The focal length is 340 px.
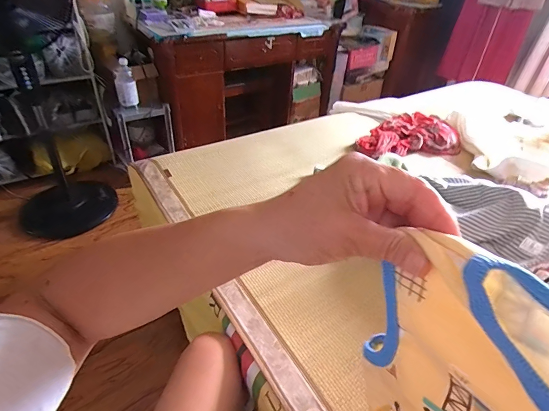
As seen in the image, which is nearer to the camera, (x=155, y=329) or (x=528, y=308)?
(x=528, y=308)

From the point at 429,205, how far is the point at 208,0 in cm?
172.2

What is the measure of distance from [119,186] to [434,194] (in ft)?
5.189

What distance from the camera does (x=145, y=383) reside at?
96.8 cm

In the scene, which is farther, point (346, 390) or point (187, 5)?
point (187, 5)

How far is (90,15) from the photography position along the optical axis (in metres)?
1.588

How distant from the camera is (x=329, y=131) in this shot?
1.288 m

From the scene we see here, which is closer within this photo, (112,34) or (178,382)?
(178,382)

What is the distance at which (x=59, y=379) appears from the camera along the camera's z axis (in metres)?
0.266

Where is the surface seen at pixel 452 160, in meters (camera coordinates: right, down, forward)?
(0.567, -0.144, 1.093)

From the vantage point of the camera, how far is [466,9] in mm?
1857

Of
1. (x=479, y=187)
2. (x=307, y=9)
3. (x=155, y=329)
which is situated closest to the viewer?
(x=479, y=187)

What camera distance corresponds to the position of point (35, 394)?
24.7 centimetres

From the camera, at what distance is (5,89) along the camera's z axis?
1.335 metres

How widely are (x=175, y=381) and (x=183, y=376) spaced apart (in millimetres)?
14

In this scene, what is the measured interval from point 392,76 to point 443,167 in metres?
1.312

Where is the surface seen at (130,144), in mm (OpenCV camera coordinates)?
(-631, -268, 1507)

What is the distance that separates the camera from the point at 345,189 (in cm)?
22.2

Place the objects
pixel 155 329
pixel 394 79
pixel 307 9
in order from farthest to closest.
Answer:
1. pixel 394 79
2. pixel 307 9
3. pixel 155 329

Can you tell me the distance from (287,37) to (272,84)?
0.238 meters

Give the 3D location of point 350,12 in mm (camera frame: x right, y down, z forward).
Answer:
(453, -1149, 2027)

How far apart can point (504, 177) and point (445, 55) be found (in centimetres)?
131.5

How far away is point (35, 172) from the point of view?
1.500 m
